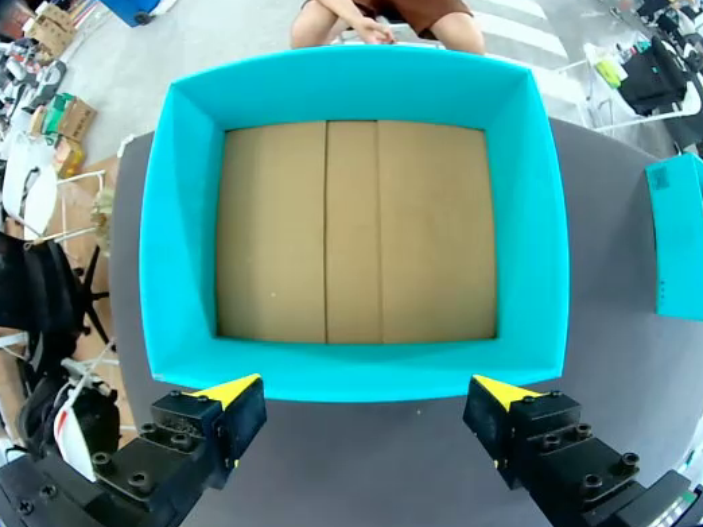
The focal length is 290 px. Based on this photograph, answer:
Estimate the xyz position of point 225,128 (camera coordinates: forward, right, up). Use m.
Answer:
(0.334, -0.175, 0.185)

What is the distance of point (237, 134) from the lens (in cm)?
34.3

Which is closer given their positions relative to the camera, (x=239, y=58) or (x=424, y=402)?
(x=424, y=402)

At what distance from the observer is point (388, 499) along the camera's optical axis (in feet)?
1.066

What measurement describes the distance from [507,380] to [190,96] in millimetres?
421

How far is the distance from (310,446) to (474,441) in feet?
0.768

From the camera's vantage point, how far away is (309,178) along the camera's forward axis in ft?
1.104

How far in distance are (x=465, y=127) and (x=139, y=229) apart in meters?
0.500

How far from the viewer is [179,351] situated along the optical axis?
9.77 inches

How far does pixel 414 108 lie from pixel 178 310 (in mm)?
349

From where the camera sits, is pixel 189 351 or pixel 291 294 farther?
pixel 291 294

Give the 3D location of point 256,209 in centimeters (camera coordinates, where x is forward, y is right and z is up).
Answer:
(33.9, -11.9, 6.7)

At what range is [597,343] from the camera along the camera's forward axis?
317 mm

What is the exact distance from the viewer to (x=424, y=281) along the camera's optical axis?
32.8 cm

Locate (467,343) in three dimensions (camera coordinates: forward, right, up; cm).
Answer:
(31.1, 13.9, -9.5)

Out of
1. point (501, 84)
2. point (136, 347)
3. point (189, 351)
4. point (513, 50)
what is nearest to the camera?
point (501, 84)

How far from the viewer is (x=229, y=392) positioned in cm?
8.4

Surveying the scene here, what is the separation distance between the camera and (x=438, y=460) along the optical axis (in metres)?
0.324

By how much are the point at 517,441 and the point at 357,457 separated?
1.145ft

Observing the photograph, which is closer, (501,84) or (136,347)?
(501,84)

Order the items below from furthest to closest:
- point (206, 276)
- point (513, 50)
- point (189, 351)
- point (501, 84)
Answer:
point (513, 50) → point (206, 276) → point (189, 351) → point (501, 84)

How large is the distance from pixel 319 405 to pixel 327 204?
0.828ft

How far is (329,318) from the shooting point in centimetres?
33.2
